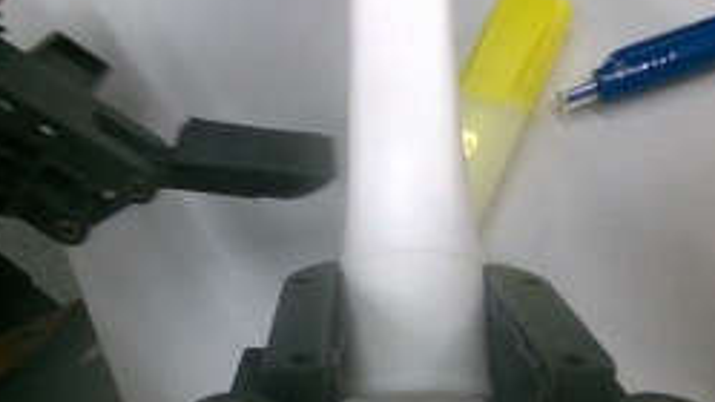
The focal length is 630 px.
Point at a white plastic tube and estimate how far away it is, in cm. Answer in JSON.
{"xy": [412, 256], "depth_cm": 8.2}
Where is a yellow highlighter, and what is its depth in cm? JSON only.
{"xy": [506, 70], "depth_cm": 18.1}
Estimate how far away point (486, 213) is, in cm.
18.5
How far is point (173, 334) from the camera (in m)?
0.201
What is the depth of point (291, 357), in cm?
6.8
